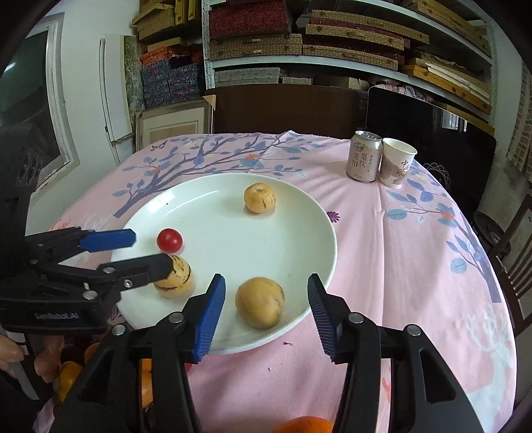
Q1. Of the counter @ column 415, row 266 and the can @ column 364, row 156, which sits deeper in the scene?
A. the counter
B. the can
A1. B

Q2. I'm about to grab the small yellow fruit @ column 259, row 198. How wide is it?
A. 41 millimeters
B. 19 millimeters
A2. A

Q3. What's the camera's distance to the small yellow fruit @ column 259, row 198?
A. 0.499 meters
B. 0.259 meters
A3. B

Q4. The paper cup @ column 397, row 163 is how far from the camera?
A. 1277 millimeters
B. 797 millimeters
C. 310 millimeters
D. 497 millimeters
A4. C

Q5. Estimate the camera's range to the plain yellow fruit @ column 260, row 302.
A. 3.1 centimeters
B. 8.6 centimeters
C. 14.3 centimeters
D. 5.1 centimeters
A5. C

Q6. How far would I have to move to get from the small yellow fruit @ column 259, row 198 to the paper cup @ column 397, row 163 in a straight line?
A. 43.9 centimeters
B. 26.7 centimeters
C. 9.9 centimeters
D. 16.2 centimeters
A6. B

